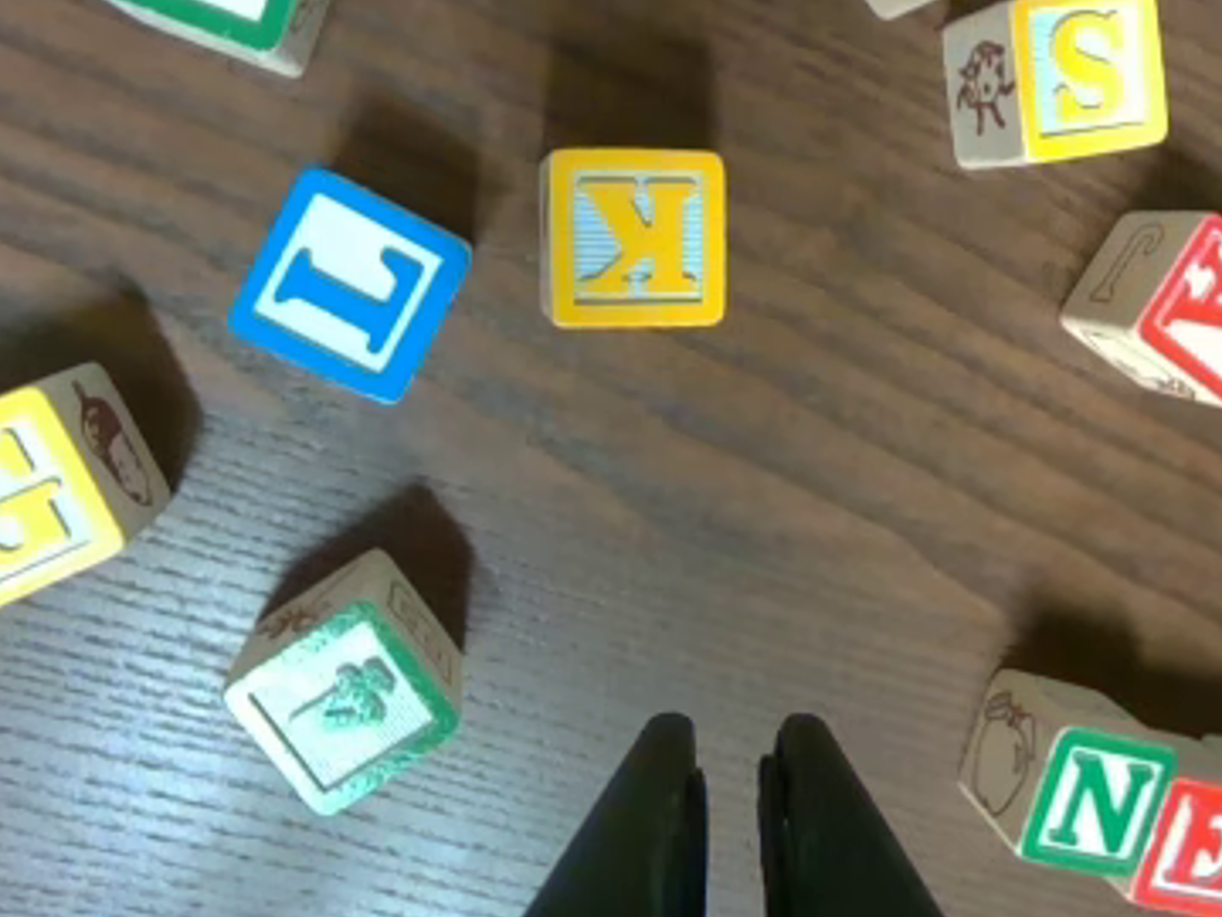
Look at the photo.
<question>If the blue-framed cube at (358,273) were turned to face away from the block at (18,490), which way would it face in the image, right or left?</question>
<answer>right</answer>
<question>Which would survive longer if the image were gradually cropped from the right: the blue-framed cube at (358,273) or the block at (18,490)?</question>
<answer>the block</answer>
